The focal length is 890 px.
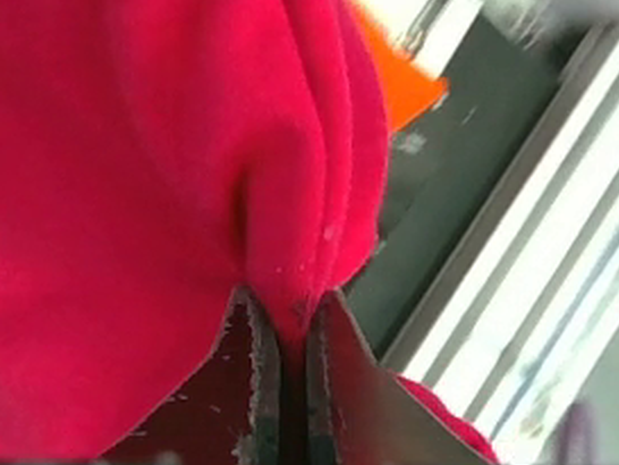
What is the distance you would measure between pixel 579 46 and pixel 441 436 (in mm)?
399

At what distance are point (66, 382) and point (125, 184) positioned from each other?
4.3cm

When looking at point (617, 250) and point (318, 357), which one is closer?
point (318, 357)

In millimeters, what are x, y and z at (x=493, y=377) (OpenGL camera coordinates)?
(88, -69, -428)

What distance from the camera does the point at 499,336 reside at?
427mm

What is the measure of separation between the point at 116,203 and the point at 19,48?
34 mm

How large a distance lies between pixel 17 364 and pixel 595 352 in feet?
1.109

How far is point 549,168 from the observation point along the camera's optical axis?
1.394 ft

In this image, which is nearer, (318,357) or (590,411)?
(318,357)

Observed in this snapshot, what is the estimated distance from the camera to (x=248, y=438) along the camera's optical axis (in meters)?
0.086

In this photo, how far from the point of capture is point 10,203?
0.173 m

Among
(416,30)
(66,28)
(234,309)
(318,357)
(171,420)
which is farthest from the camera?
(416,30)

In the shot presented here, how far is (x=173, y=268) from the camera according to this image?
164mm

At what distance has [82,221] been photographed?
169mm

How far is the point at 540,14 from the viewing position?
1.507 feet

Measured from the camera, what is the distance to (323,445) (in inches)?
3.32

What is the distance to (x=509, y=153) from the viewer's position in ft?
1.423

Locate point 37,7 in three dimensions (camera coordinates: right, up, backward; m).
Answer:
(-0.049, 0.040, -0.157)

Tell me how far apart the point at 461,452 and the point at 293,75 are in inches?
2.79

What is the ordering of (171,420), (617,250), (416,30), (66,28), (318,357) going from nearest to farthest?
(171,420), (318,357), (66,28), (416,30), (617,250)

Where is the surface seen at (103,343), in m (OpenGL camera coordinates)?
(-0.040, -0.021, -0.173)

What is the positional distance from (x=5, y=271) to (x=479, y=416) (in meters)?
0.300

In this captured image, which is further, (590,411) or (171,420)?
(590,411)
